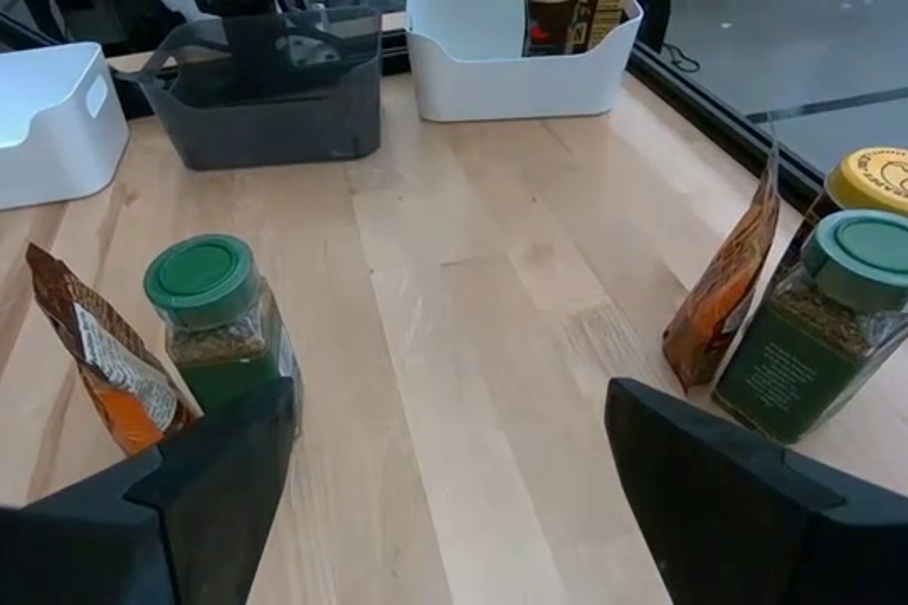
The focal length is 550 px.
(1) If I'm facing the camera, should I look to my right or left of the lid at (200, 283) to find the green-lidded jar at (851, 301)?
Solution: left
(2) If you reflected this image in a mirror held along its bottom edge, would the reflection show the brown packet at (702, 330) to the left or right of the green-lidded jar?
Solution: left
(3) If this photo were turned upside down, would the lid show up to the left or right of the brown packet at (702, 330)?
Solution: right
